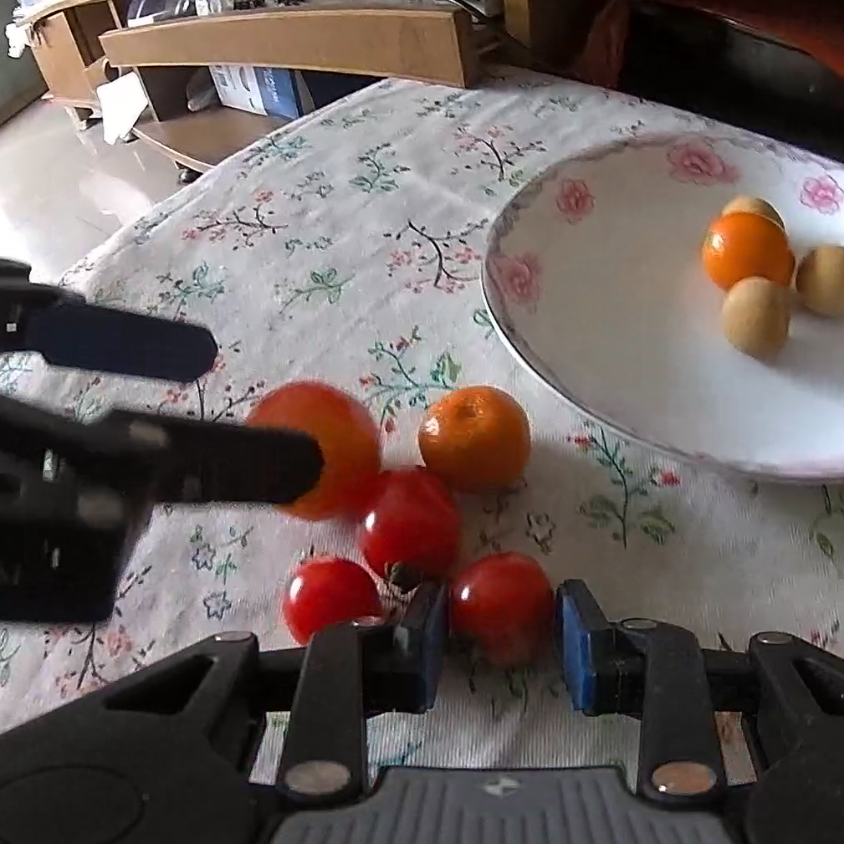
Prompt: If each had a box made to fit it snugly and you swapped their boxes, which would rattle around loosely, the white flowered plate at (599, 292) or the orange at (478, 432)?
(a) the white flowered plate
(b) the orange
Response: (b)

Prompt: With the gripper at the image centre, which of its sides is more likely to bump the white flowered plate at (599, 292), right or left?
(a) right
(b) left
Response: (a)

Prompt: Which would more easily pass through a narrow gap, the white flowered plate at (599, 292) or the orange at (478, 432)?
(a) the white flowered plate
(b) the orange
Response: (b)

